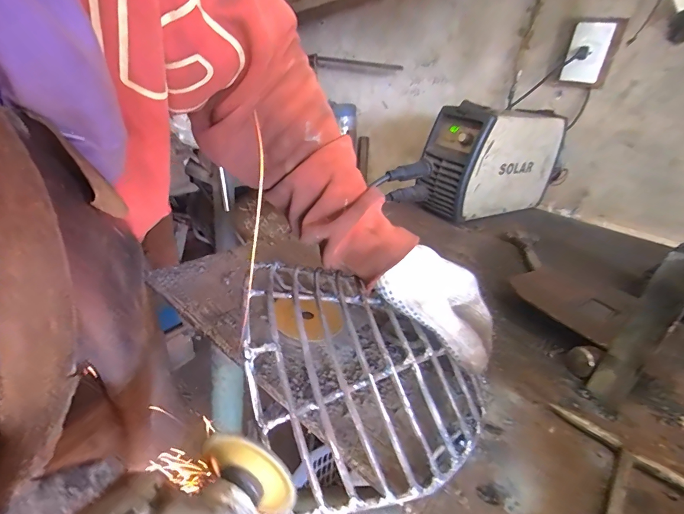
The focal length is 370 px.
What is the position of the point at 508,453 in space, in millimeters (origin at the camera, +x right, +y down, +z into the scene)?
(143, 169, 313)

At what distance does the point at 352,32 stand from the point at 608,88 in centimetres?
68.5

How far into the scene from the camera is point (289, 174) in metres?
0.34

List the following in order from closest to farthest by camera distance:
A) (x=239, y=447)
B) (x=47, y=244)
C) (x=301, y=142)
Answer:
(x=47, y=244) → (x=239, y=447) → (x=301, y=142)

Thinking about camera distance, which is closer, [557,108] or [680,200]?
[680,200]

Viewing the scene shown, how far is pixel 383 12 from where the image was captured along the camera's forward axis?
1000 millimetres

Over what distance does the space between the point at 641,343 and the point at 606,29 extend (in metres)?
0.68

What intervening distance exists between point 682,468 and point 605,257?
464 mm

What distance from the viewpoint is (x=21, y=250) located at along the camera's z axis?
0.16 metres

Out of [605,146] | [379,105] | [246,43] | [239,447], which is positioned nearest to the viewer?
[239,447]

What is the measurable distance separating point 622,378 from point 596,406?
0.128ft

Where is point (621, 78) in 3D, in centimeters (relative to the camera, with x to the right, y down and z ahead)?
(57.4, -36.6, 75.3)

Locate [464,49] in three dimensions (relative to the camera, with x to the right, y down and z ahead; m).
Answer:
(0.319, -0.540, 0.958)

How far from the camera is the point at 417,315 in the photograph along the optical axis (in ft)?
0.99

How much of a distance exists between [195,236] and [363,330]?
1.19m

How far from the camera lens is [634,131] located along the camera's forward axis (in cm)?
78.5

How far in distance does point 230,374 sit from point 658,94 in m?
0.95

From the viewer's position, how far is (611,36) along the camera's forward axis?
2.328 ft

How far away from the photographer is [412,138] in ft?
3.71

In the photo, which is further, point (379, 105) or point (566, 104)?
point (379, 105)

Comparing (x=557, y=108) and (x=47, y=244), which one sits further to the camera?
(x=557, y=108)

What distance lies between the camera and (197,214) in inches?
53.05

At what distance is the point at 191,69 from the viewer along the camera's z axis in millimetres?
249
